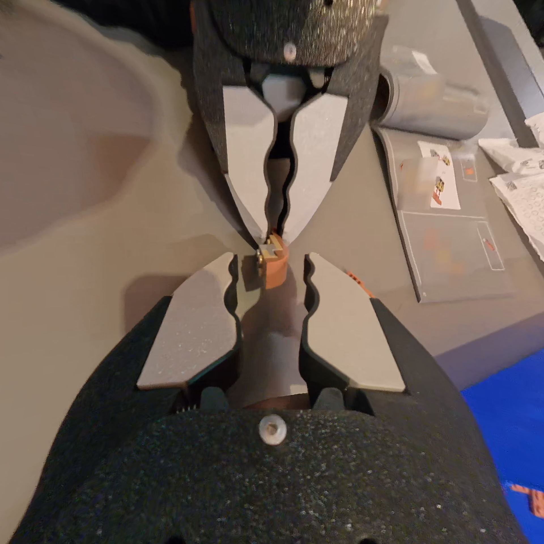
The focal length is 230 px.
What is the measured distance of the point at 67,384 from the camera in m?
0.12

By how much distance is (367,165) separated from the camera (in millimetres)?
232

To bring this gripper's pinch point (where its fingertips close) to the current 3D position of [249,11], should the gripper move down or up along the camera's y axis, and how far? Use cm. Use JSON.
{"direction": "up", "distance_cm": 10.5}

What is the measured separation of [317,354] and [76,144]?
8.31 inches

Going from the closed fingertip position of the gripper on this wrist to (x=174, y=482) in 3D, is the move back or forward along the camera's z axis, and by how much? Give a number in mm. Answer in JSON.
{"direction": "back", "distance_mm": 102}

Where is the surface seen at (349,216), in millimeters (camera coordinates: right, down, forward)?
(70, -51, 207)

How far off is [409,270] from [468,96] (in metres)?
0.21

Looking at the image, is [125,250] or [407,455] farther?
[125,250]

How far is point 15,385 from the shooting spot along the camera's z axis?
0.12 meters

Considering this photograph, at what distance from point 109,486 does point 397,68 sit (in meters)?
0.37

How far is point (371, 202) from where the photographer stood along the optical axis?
219 mm

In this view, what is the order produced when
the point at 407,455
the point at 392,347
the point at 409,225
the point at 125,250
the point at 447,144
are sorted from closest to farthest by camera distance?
the point at 407,455
the point at 392,347
the point at 125,250
the point at 409,225
the point at 447,144

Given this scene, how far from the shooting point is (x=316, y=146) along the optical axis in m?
0.13

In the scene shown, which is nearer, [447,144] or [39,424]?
[39,424]

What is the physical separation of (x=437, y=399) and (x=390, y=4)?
1.730ft

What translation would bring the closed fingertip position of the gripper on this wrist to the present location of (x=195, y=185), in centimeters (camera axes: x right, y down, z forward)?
(-5.9, -5.7, 3.2)

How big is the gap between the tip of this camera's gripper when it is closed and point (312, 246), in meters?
0.06

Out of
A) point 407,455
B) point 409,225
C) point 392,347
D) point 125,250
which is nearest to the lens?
point 407,455

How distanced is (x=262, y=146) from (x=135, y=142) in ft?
0.37

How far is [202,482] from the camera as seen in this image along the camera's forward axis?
4.2 cm

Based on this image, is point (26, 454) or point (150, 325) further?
point (26, 454)

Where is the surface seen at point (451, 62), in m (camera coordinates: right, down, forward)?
(0.265, -0.309, 0.337)

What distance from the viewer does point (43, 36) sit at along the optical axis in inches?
6.97

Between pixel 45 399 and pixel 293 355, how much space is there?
5.52 inches

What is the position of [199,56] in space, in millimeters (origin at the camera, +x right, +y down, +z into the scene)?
(-35, -104, 110)

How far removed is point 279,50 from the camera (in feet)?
0.35

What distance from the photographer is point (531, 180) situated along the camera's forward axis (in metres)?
0.28
